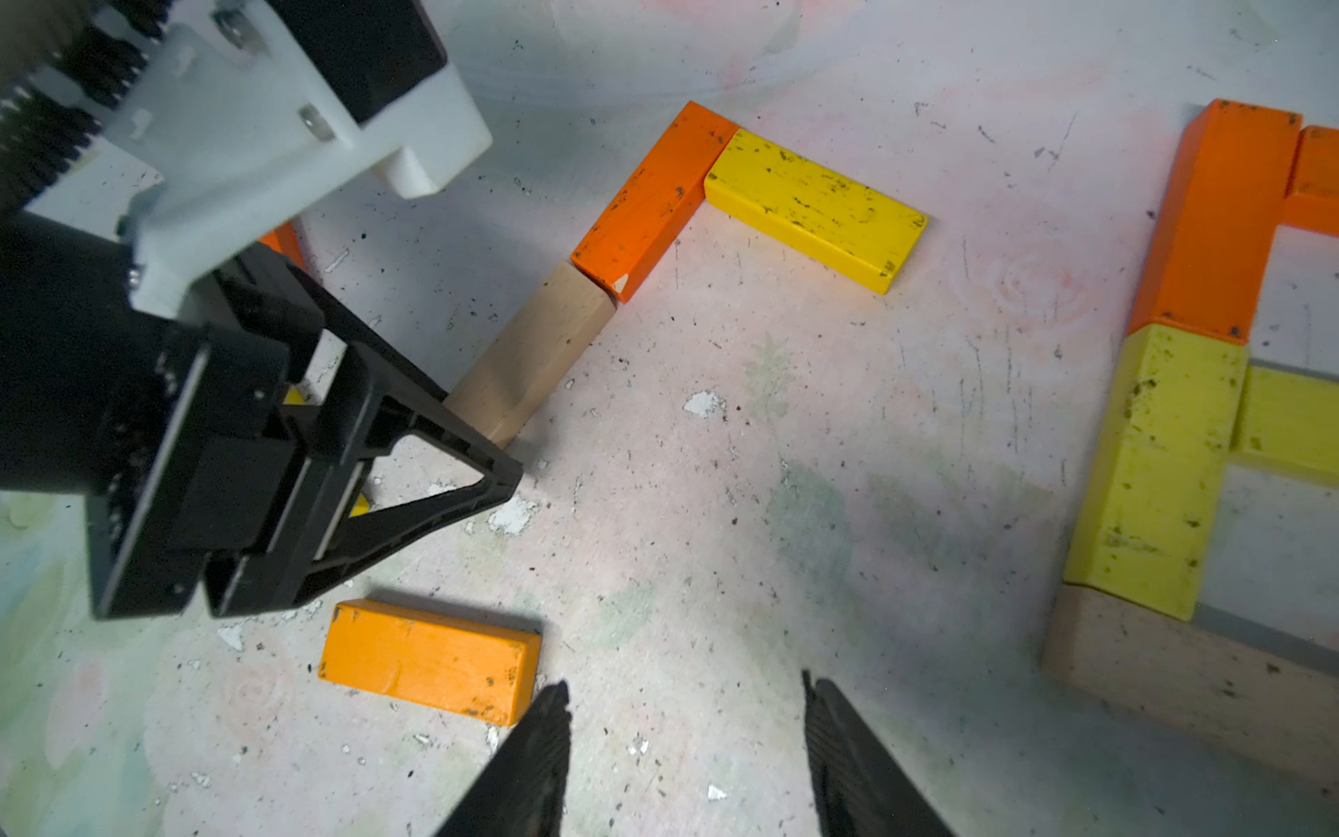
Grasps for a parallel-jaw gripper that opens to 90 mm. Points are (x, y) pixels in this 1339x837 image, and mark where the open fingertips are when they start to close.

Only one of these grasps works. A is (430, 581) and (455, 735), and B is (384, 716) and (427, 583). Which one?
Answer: B

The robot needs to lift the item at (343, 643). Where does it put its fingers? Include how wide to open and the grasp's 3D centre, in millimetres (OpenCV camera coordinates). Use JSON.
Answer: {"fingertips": [[421, 728], [451, 586]], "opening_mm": 52, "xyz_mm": [-99, 85, 194]}

